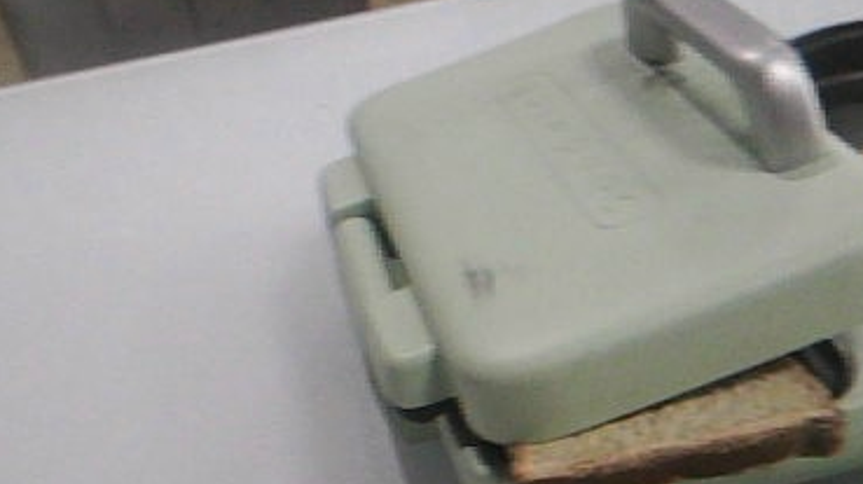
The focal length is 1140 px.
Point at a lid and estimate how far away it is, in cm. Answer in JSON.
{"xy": [623, 220], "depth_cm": 40.4}
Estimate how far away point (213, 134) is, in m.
0.764
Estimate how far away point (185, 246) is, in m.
0.654
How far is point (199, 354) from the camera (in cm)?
56.9
